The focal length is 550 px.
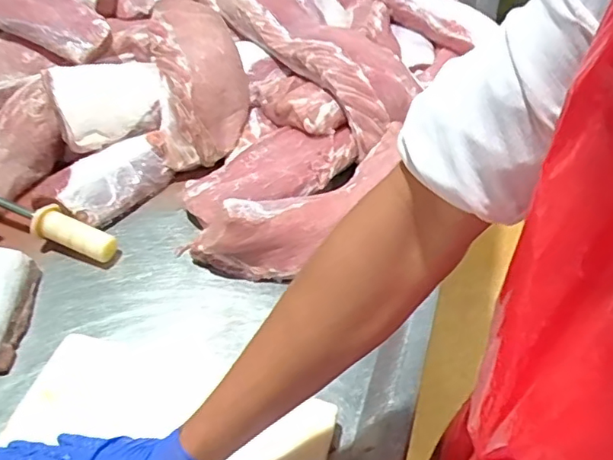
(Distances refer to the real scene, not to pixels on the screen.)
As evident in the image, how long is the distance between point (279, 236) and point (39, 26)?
0.51m

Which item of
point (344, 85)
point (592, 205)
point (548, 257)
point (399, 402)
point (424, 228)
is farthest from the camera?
point (344, 85)

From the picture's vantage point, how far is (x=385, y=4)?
1009 mm

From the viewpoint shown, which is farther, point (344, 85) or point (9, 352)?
point (344, 85)

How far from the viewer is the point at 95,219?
0.72m

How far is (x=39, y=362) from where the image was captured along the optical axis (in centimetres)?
58.9

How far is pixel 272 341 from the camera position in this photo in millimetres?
369

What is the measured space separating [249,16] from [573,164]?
2.274 ft

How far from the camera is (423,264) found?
35.5cm

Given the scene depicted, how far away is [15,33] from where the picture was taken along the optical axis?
833 millimetres

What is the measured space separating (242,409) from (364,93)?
542mm

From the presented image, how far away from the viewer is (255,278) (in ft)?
2.22

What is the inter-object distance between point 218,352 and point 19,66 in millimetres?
568

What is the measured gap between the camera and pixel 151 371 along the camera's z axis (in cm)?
61.0

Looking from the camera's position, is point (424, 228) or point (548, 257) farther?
point (424, 228)

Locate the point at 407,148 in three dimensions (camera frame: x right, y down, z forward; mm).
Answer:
(59, -47, 327)

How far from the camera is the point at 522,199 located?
12.03 inches

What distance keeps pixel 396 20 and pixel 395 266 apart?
0.78m

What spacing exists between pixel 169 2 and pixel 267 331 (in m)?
0.69

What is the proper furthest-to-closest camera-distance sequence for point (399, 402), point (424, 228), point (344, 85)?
1. point (344, 85)
2. point (399, 402)
3. point (424, 228)

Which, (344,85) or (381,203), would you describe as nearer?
(381,203)

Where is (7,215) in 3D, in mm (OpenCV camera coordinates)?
(-402, -20, 723)

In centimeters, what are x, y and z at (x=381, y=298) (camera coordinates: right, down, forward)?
(4.9, 4.5, 35.8)
